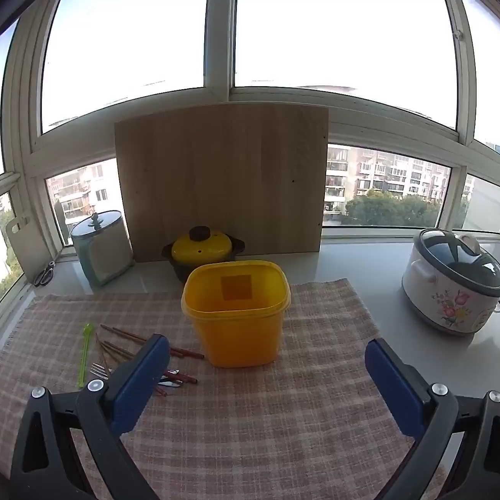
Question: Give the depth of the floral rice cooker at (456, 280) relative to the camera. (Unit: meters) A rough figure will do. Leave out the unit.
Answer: 0.34

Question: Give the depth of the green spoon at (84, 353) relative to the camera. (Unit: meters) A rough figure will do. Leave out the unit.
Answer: 0.35

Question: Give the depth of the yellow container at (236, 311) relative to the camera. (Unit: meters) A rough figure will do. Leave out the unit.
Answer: 0.28

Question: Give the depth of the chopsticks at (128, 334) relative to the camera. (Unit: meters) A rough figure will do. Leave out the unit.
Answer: 0.40

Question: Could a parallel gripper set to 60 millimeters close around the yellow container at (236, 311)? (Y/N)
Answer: N

